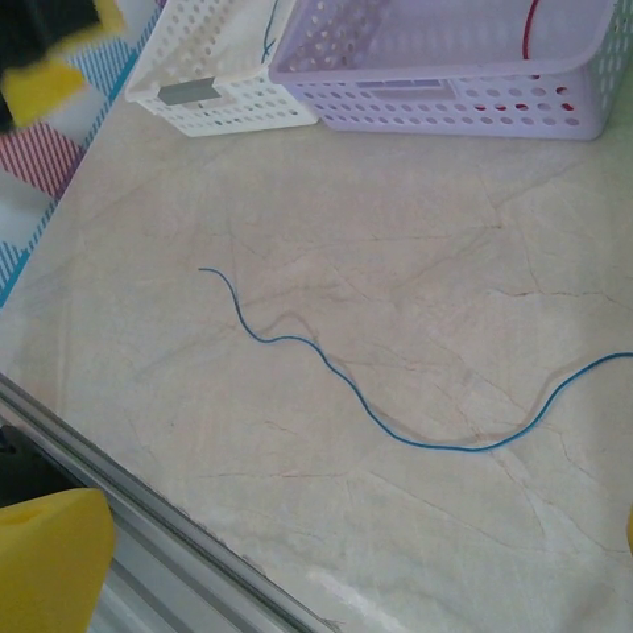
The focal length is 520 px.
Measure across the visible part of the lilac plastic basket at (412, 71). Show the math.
Real size ≈ 25.5 cm
Edge pixels: (271, 69), (624, 69)
Apparent size = 624 − 271 = 353 px
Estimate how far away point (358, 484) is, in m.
0.340
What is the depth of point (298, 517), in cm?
35.3
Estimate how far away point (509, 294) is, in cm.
33.4
